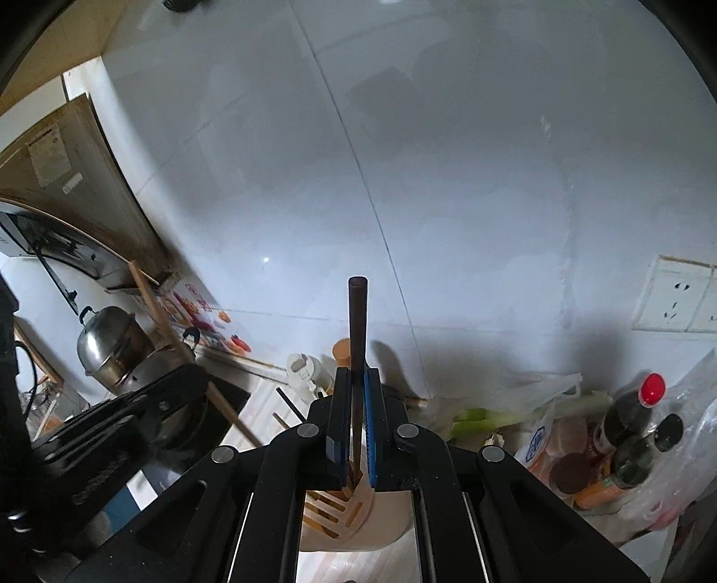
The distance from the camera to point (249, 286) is 14.5 in.
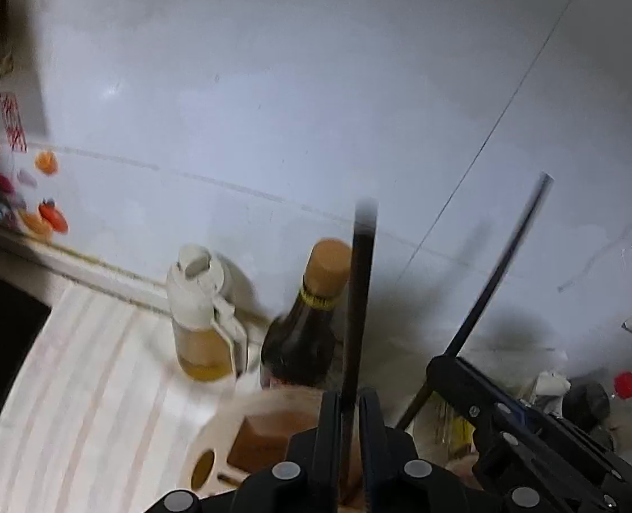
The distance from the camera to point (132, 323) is 16.1 in.
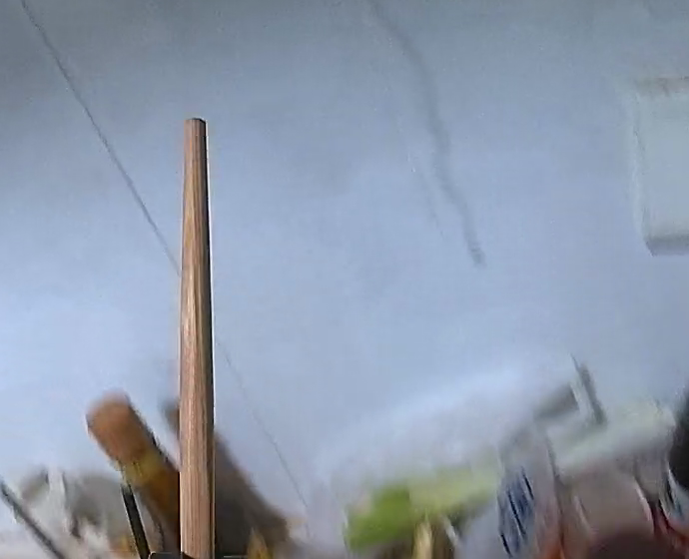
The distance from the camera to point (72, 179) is 11.1 in.
